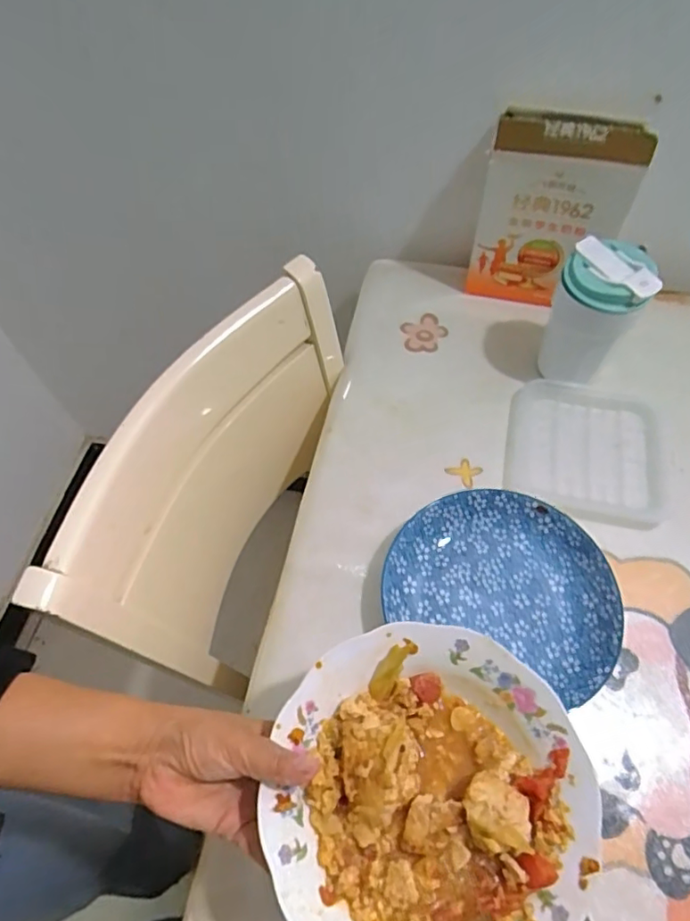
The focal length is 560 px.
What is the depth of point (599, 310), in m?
0.538
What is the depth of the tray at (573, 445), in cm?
58.1
